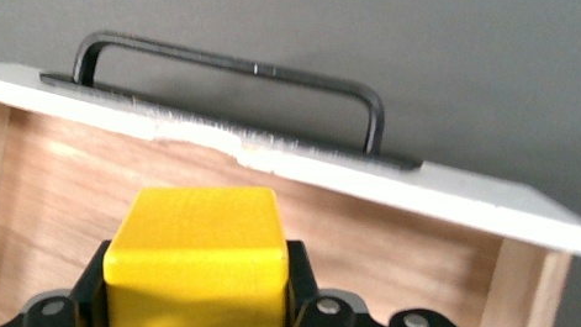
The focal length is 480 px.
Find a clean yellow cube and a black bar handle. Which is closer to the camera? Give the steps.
Clean yellow cube: at (194, 264), depth ≈ 12.7 cm
Black bar handle: at (93, 45), depth ≈ 25.2 cm
Compare the depths: 12.7 < 25.2
Closer: clean yellow cube
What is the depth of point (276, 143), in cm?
21.4
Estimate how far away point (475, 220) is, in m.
0.179
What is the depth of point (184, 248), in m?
0.130
